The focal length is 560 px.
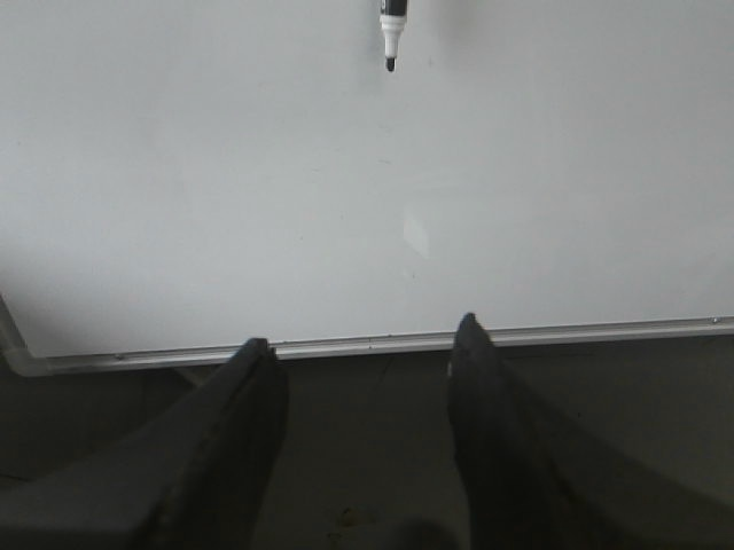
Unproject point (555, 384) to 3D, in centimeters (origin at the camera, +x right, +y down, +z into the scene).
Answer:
(37.7, 27.1, 113.4)

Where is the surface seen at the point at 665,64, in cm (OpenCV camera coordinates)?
(18.0, -11.2, 34.4)

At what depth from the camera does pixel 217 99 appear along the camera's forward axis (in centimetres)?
34.8

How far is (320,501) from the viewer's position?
105.2 cm

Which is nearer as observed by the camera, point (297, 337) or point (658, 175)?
point (658, 175)

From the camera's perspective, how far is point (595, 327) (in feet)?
1.510

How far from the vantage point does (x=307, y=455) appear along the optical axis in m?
1.093

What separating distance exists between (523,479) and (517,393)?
0.047ft

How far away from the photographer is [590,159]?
377 mm

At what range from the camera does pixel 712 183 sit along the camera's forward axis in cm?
38.9

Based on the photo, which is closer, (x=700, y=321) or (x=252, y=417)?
(x=252, y=417)

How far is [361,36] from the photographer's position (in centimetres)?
33.0

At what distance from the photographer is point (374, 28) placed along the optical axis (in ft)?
1.077

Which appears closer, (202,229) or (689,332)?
(202,229)

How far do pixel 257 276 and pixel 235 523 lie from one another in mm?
340

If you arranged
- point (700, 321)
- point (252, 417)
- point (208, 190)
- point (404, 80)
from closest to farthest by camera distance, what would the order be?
point (252, 417) → point (404, 80) → point (208, 190) → point (700, 321)

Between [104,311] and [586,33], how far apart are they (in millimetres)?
388

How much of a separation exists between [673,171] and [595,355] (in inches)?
33.78

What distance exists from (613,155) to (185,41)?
0.915ft

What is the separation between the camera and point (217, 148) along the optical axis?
36.6cm

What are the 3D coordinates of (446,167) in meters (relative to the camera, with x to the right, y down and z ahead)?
(0.053, -0.055, 0.377)

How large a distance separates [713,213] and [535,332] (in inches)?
6.12

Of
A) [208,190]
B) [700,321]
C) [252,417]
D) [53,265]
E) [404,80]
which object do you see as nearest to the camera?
[252,417]
